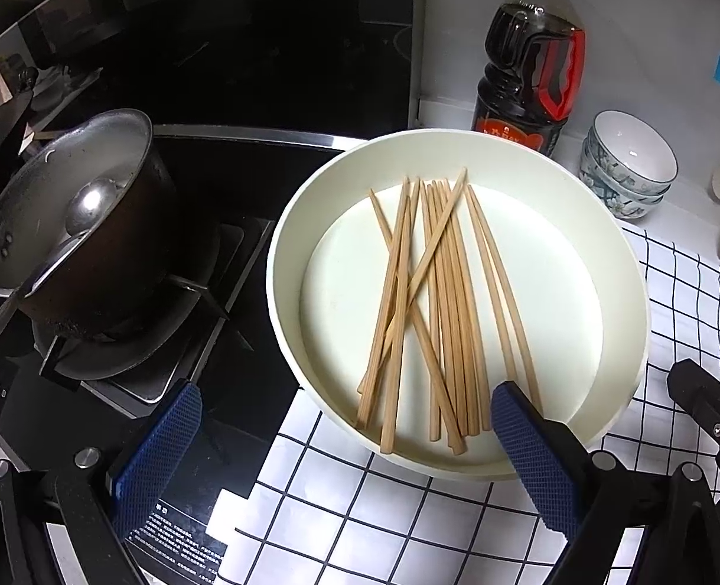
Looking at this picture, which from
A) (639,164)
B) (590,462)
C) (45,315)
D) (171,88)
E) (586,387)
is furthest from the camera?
(171,88)

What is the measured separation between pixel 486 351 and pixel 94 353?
1.062ft

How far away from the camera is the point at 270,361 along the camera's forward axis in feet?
0.94

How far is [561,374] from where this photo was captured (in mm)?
249

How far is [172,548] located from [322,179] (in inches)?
12.73

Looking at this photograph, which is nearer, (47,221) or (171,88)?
(47,221)

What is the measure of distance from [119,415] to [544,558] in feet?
1.23

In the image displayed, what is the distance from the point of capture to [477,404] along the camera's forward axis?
0.24 metres

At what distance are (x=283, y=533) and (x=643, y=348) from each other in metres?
0.28

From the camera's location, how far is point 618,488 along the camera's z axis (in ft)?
0.18

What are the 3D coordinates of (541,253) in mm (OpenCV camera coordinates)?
(168, -35, 304)

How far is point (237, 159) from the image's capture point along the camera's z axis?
0.41 m

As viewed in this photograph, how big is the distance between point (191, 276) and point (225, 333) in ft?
0.20

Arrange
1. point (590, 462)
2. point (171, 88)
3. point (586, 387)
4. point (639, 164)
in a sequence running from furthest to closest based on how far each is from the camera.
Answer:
point (171, 88) → point (639, 164) → point (586, 387) → point (590, 462)

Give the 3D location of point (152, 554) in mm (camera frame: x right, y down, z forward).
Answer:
(-162, 212, 198)

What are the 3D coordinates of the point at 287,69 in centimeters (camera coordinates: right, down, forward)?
(-7.9, -24.9, 34.5)

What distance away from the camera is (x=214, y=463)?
24.3cm

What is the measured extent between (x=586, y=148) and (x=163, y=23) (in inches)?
20.96

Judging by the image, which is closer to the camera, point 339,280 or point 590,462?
point 590,462

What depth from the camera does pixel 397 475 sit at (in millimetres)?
237

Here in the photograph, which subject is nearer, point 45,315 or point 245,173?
point 45,315

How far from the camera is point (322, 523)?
0.22m

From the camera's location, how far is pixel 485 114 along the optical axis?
319 mm
